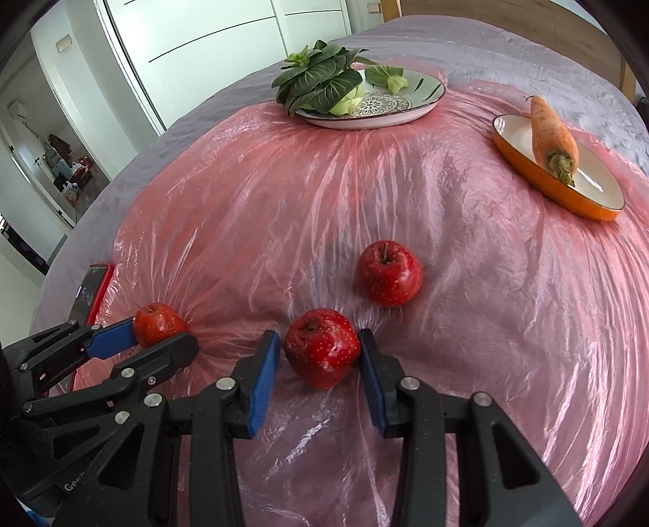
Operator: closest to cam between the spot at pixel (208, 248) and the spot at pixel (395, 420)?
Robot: the spot at pixel (395, 420)
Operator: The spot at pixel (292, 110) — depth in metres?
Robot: 0.228 metres
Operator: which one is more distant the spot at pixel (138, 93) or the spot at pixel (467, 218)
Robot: the spot at pixel (138, 93)
